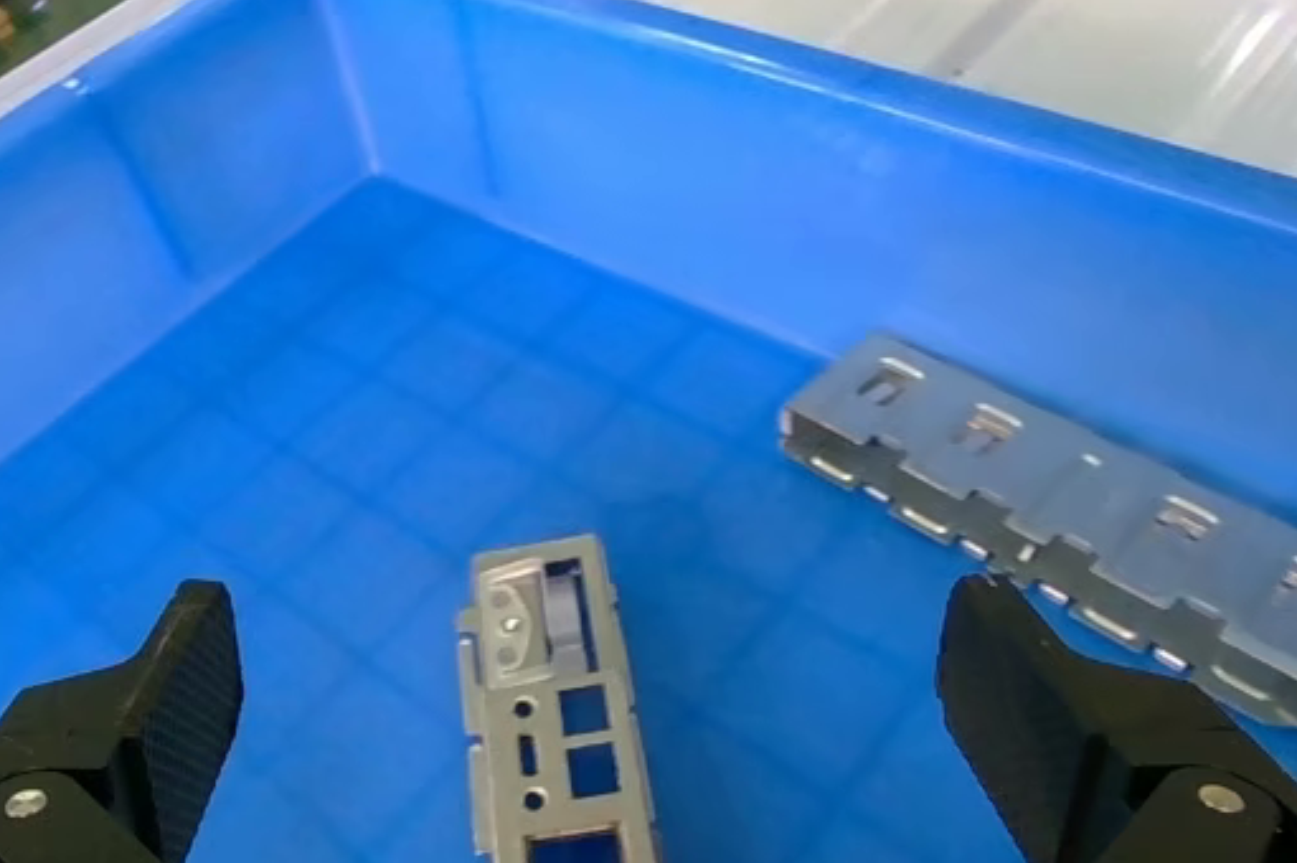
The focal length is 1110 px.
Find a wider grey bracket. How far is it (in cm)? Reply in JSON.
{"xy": [1095, 513], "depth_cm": 21.2}
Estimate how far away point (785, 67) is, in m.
0.220
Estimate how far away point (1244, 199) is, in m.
0.183
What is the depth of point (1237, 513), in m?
0.205
